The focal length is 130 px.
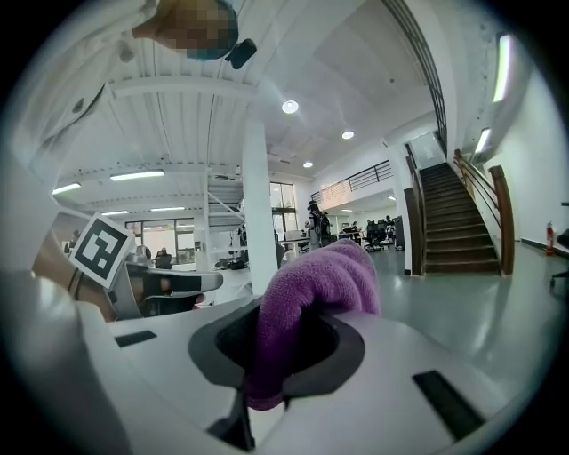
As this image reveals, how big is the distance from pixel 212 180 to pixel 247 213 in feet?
2.120

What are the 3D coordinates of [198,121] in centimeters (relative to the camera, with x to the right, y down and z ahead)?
(-127.2, -166.6, 152.7)

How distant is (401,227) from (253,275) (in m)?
4.332

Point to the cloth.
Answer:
[311, 283]

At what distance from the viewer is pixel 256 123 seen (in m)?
1.505

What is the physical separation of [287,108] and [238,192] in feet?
12.512

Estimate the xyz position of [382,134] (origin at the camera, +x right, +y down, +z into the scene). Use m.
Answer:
(4.940, -4.662, 4.826)

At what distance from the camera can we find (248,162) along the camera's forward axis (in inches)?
56.16

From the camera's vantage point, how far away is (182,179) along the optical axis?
3.007 meters

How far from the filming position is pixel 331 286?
0.082m

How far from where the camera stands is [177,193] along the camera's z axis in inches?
146.64

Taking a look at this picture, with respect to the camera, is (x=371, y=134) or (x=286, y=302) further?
(x=371, y=134)

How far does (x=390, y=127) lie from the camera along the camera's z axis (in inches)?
168.29

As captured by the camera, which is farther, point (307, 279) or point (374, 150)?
point (374, 150)

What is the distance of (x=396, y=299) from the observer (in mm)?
1069

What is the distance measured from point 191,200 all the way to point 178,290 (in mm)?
5117

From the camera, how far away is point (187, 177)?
297.3 centimetres

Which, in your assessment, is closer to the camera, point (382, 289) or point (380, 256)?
point (382, 289)
